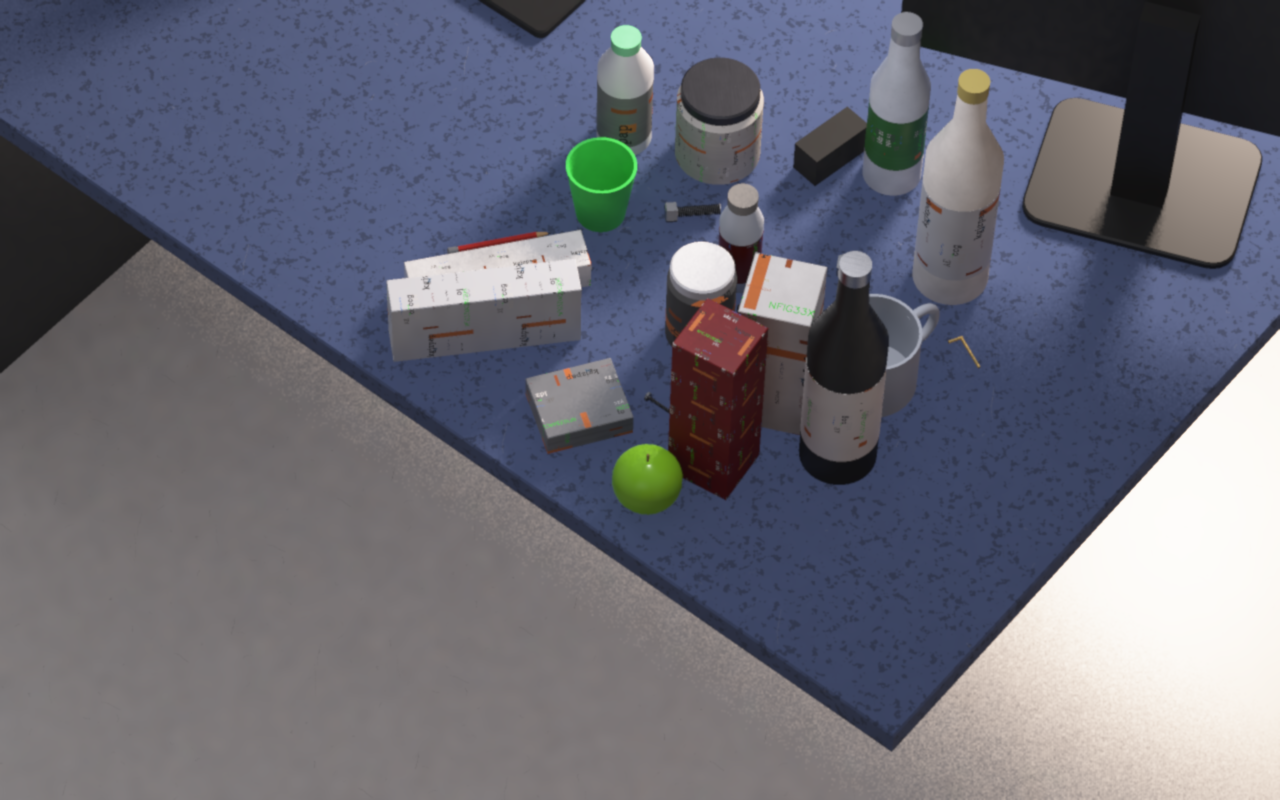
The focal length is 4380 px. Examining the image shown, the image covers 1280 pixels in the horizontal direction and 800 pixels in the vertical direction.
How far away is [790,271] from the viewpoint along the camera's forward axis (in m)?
4.150

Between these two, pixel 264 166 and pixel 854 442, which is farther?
pixel 264 166

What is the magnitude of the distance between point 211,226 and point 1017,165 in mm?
819

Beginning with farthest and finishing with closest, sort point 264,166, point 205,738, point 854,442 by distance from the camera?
point 205,738 > point 264,166 > point 854,442

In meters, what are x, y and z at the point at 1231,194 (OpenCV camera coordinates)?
(0.598, -0.208, 4.430)

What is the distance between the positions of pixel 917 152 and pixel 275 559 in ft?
3.448

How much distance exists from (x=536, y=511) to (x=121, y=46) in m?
0.857

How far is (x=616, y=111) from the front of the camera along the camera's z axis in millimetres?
4400

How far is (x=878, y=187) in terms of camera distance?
4.430 metres

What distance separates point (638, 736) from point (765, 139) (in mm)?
793

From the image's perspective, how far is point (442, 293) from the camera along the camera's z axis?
4248 mm

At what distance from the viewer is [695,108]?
4356 millimetres

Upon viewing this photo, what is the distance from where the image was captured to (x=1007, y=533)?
165.21 inches

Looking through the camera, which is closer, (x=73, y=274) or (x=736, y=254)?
(x=736, y=254)

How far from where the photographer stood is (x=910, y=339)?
4279mm

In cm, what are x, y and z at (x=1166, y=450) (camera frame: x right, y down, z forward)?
(51.5, 4.9, 428.4)

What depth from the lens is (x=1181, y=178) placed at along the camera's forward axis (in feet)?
14.570
